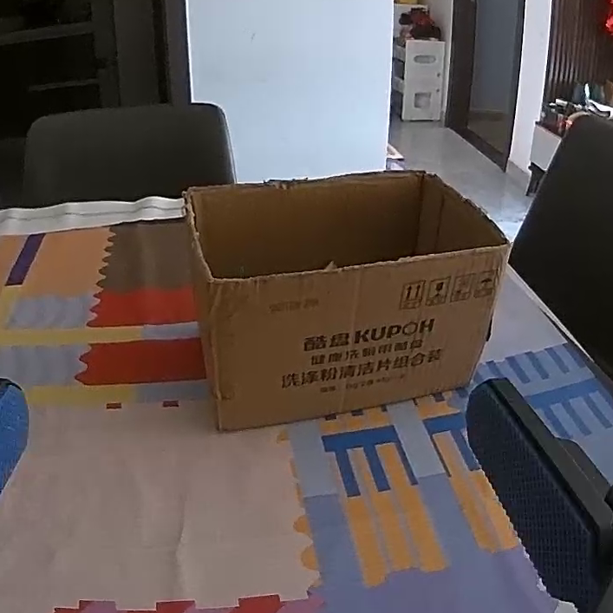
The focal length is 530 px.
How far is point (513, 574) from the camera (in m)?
0.27
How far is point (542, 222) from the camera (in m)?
0.88
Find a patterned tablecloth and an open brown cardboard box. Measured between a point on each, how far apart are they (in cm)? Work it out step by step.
Patterned tablecloth: pixel (166, 508), depth ≈ 34.3 cm
Open brown cardboard box: pixel (344, 304), depth ≈ 35.8 cm
Difference across the image ≈ 19.4 cm
Depth difference = 35.8 − 34.3 = 1.5 cm
Straight-line distance = √(difference across the image² + depth difference²) = √(19.4² + 1.5²) = 19.5 cm
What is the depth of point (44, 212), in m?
0.79
